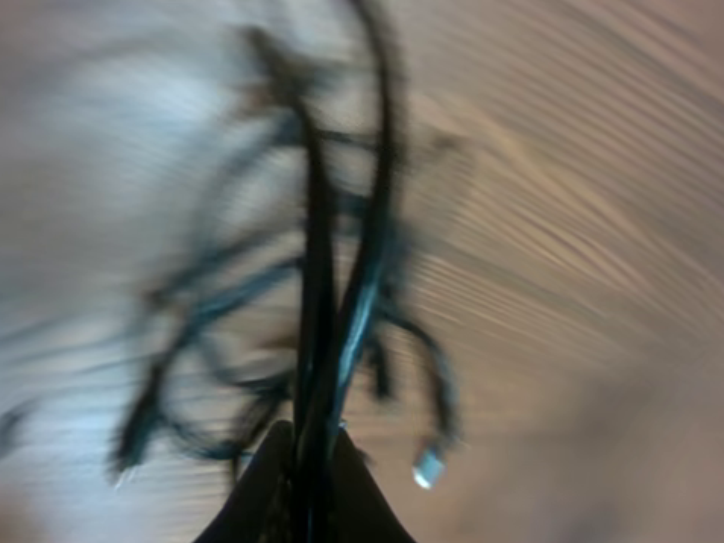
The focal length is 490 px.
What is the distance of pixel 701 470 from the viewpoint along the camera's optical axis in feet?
2.062

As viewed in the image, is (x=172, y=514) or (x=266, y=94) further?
(x=172, y=514)

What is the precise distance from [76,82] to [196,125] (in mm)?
47

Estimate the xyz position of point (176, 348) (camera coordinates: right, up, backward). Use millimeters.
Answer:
(-89, -37, -231)

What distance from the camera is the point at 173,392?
0.237 m

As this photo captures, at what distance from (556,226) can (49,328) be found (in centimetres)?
30.4

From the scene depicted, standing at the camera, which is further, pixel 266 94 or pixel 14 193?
pixel 266 94

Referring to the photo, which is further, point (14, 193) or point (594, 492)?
point (594, 492)

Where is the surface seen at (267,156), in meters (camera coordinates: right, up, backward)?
(-0.043, 0.052, -0.223)

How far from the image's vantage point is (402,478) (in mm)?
350

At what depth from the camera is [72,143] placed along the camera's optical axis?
0.180 metres

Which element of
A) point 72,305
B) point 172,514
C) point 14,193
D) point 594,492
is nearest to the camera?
point 14,193

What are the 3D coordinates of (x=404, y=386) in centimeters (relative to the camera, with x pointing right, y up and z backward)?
(2.6, -7.3, -31.9)

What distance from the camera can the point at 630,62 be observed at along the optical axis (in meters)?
0.325

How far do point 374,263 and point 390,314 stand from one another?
3.9cm

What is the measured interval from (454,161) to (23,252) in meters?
0.215

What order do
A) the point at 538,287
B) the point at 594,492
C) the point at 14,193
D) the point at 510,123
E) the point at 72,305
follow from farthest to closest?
the point at 594,492, the point at 538,287, the point at 510,123, the point at 72,305, the point at 14,193

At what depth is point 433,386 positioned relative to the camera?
0.333 metres

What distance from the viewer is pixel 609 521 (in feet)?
1.795

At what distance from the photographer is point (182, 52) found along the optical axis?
0.190m

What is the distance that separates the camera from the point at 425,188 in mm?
275

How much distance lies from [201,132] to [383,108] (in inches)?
3.59

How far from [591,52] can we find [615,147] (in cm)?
7.1
